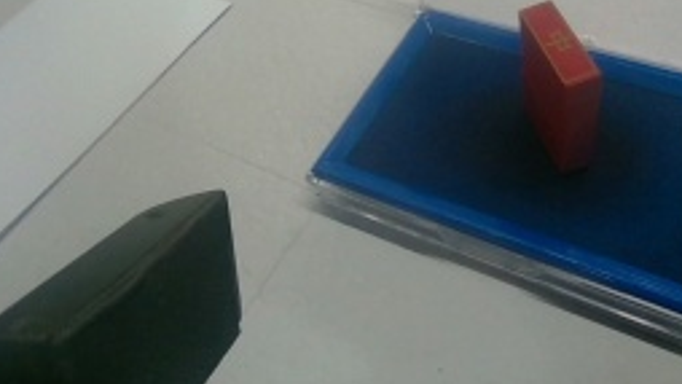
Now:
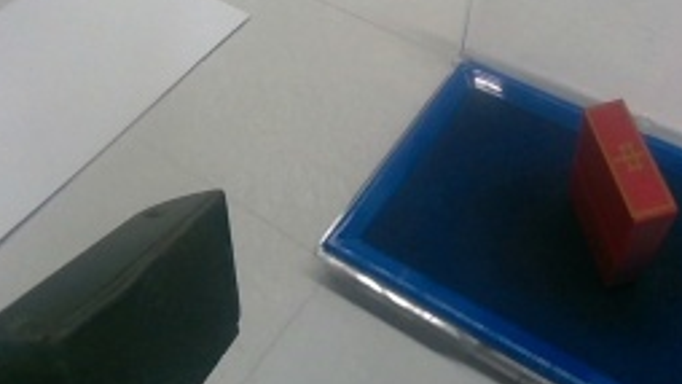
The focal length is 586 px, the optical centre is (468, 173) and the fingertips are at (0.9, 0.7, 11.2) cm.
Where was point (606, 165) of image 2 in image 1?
[541, 52]
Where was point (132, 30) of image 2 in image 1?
[126, 28]
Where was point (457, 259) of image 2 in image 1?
[432, 168]
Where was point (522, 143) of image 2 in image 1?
[480, 71]
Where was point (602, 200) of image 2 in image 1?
[544, 87]
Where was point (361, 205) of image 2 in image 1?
[343, 135]
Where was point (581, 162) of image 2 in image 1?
[527, 67]
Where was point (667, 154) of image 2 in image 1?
[607, 63]
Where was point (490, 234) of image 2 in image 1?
[458, 146]
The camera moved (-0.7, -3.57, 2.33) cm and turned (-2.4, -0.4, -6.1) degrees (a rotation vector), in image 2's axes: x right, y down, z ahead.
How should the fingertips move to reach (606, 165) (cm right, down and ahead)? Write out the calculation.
Match in image 1: (541, 52)
Lens distortion: small
Without the rotation = (541, 52) rotated by (2.4, 0.4, 6.1) degrees = (560, 35)
Parallax in y = 35 − 165 = -130 px
Pixels from centre = 35 − 173 = -138 px
Depth = (focal length × move down − pixels from centre × move ahead) ÷ parallax = (586 × (-3.57) − (-138) × 2.33) ÷ (-130) = (-2092.02 − (-321.54)) ÷ (-130) = -1770.48 ÷ (-130) = 13.6 cm
Right of the camera = (x − centre x) × depth ÷ focal length = (606 − 468) × 13.6 ÷ 586 = 3.2 cm
Down from the camera = (y − centre y) × depth ÷ focal length = (165 − 173) × 13.6 ÷ 586 = -0.2 cm
From the fingertips = (right, down, depth) − fingertips = (3.2, -0.2, 13.6) − (0.9, 0.7, 11.2) = (2.3, -0.9, 2.4) cm
Would the fingertips close on that exact spot? no
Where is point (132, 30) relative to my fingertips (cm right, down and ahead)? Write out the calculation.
Match in image 1: (126, 28)
Lens distortion: small
Without the rotation = (126, 28) rotated by (2.4, 0.4, 6.1) degrees = (146, -33)
Parallax in y = -33 − 30 = -63 px
Pixels from centre = -33 − 173 = -206 px
Depth = (focal length × move down − pixels from centre × move ahead) ÷ parallax = (586 × (-3.57) − (-206) × 2.33) ÷ (-63) = (-2092.02 − (-479.98)) ÷ (-63) = -1612.04 ÷ (-63) = 25.6 cm
Right of the camera = (x − centre x) × depth ÷ focal length = (132 − 468) × 25.6 ÷ 586 = -14.7 cm
Down from the camera = (y − centre y) × depth ÷ focal length = (30 − 173) × 25.6 ÷ 586 = -6.2 cm
From the fingertips = (right, down, depth) − fingertips = (-14.7, -6.2, 25.6) − (0.9, 0.7, 11.2) = (-15.6, -6.9, 14.4) cm
Would the fingertips close on that exact spot? no
